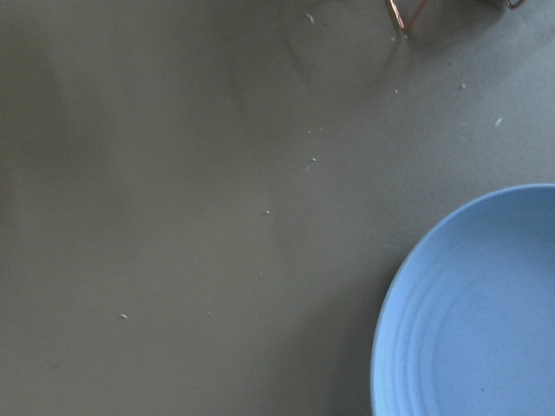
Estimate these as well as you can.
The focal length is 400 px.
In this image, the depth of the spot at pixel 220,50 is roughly twenty-eight centimetres.
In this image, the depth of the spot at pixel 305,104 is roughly twenty-seven centimetres.
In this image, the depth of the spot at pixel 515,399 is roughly twenty-four centimetres.
